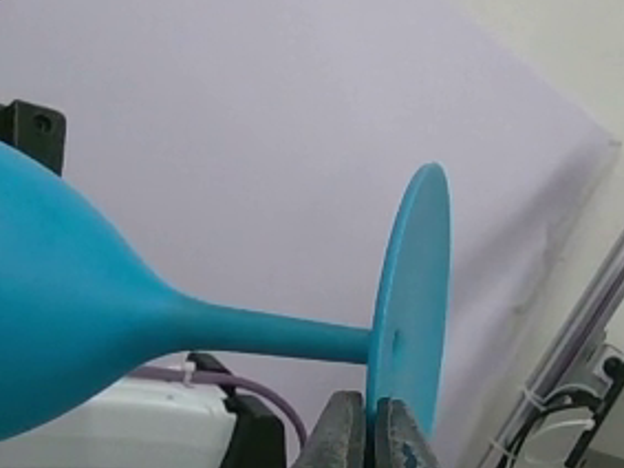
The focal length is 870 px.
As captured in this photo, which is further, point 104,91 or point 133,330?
point 104,91

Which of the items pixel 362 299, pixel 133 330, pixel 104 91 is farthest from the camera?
pixel 362 299

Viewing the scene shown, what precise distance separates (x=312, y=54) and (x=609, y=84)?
36.6cm

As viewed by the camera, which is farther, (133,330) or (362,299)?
(362,299)

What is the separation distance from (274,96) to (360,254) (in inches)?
7.44

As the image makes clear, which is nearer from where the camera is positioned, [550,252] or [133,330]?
[133,330]

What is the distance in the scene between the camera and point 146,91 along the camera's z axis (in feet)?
2.89

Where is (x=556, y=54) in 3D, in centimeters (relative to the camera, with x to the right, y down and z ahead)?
(28.5, -20.8, 100.0)

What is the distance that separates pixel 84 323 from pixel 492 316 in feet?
2.75

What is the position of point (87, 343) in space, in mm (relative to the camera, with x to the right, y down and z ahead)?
(-47, 23, 182)

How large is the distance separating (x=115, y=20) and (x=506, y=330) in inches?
20.91

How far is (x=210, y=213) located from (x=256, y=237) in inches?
2.10

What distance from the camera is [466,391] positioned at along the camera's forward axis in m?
0.97

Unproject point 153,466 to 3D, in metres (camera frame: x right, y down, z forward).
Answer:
(-0.091, 0.134, 0.497)

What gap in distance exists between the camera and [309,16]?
3.009 feet

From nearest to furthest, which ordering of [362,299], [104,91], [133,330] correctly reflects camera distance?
[133,330] < [104,91] < [362,299]

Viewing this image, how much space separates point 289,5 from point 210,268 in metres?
0.28

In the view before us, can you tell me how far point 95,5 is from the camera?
86.9 cm

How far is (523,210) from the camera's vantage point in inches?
38.78

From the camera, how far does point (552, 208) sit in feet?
3.26

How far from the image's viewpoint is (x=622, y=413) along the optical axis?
78.3 centimetres

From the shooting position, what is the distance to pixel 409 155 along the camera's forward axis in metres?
0.95

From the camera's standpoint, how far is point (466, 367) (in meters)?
0.97
